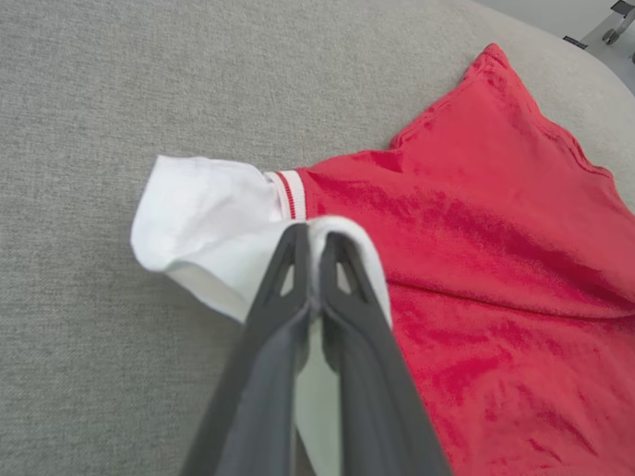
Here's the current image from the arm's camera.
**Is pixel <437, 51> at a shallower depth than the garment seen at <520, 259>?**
No.

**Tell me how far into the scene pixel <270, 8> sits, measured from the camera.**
28.2 centimeters.

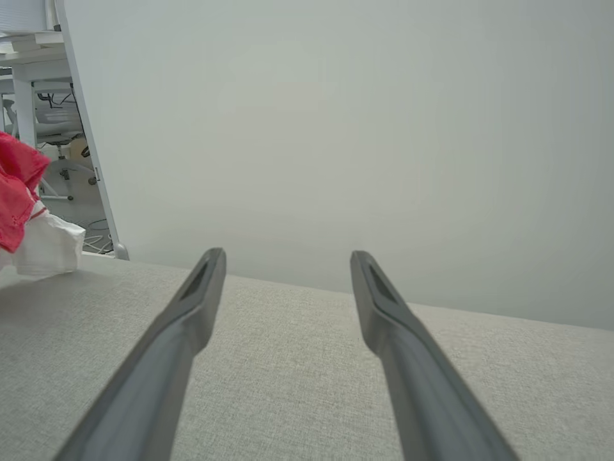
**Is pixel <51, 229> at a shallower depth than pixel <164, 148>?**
Yes.

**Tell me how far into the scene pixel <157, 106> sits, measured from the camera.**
64.0 centimeters.

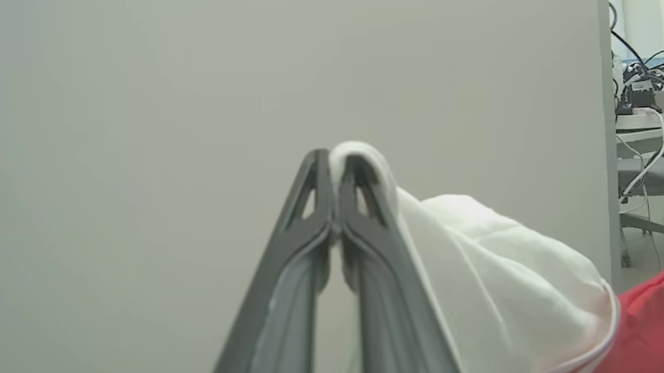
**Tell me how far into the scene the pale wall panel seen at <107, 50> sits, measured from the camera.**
52.8 centimeters.

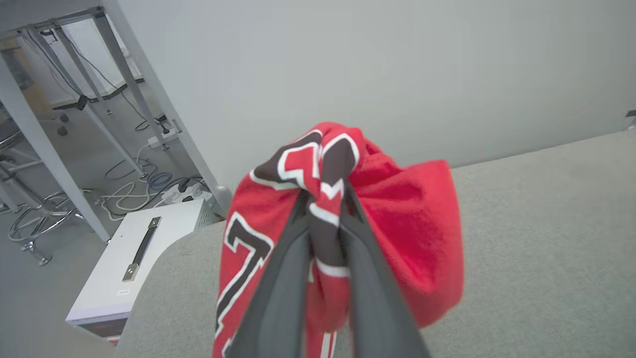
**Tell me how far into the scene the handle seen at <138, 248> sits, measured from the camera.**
66.2 centimeters.

